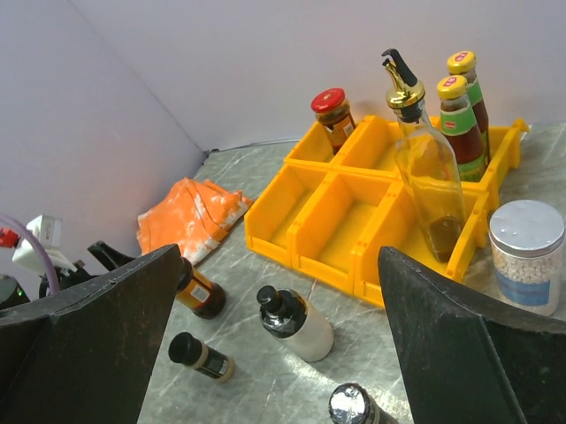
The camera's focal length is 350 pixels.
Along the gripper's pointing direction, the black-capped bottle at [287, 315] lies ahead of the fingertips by 8.7 centimetres.
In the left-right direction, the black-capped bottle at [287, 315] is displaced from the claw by 0.2 centimetres to the right.
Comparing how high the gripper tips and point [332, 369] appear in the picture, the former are higher.
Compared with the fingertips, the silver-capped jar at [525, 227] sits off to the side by 21.6 centimetres to the right.
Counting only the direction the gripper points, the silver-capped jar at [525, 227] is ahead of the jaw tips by 10.6 centimetres.
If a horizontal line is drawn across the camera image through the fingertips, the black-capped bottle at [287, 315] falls below it.
